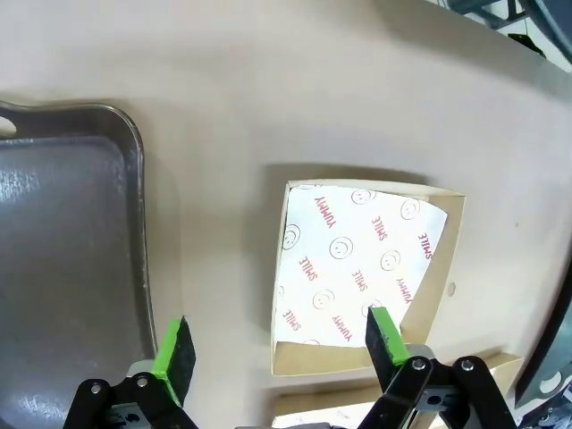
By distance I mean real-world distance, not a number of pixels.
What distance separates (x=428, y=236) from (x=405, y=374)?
0.587 ft

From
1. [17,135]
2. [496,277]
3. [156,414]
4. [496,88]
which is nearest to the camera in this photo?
[156,414]

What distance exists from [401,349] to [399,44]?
199 millimetres

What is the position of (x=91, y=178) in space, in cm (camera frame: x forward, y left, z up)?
(18.1, 12.5, 2.6)

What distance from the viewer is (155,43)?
0.17m

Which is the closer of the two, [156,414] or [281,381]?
[156,414]

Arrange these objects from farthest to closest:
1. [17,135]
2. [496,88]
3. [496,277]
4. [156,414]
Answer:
1. [496,277]
2. [496,88]
3. [17,135]
4. [156,414]

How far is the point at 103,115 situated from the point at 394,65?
192 mm

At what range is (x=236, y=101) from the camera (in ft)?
0.62

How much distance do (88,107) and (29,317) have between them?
0.590ft

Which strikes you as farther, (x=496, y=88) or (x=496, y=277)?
(x=496, y=277)

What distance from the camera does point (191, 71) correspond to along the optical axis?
179 millimetres

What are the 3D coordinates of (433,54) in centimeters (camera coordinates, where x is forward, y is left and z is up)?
(20.4, -11.1, 12.3)

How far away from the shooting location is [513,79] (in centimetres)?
22.2

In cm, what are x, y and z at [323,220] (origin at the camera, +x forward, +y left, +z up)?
(22.4, -2.7, -0.1)

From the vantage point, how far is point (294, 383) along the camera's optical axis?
0.869 feet

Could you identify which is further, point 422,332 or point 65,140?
point 422,332

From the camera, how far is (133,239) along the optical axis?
0.647 ft

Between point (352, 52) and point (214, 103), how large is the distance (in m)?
0.10

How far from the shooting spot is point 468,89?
21.7cm

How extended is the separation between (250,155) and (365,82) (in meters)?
0.09

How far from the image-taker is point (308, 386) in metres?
0.27

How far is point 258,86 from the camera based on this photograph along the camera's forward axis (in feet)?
0.62
